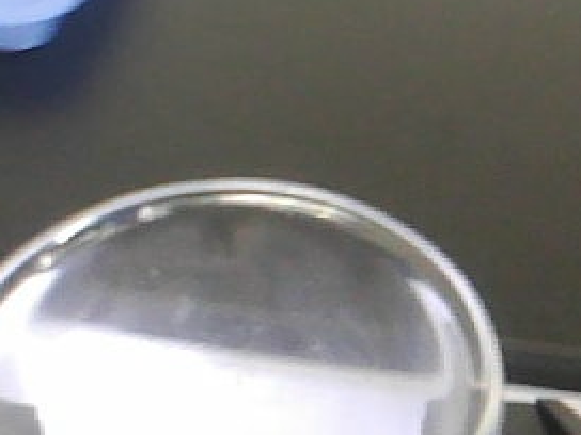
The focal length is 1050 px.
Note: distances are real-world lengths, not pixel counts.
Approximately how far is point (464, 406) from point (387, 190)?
0.37 meters

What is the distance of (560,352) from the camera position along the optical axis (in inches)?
16.08

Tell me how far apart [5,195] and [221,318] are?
356 mm

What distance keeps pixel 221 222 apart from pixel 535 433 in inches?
1.61

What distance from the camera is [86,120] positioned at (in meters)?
0.50

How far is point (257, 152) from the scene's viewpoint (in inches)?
19.42

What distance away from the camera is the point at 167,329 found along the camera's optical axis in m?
0.12

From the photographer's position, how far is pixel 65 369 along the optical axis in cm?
11.5

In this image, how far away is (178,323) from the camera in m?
0.12

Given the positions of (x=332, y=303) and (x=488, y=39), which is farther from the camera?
(x=488, y=39)

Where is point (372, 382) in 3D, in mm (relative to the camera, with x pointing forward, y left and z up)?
(117, -9, -18)

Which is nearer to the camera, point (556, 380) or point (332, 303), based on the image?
point (332, 303)

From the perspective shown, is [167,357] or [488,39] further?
[488,39]

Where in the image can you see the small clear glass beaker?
(214,361)

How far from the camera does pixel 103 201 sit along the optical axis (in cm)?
44.4

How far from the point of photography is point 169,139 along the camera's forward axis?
0.50 meters

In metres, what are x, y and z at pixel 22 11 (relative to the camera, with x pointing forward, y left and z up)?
(0.523, 0.133, 0.103)

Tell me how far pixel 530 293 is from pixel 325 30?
218 mm
